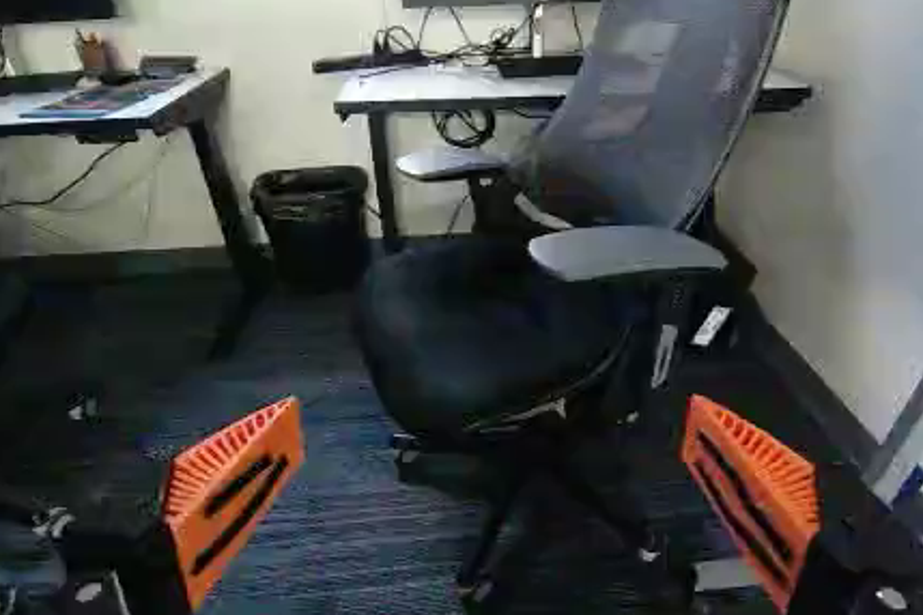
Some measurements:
> need width of the black bin at (313, 209)
A) 1.1 ft
B) 0.2 ft
C) 0.4 ft
D) 0.6 ft
A)
> Depth estimate for the black bin at (313, 209), please.
A) 5.7 ft
B) 28.0 ft
C) 9.6 ft
D) 16.4 ft
A)
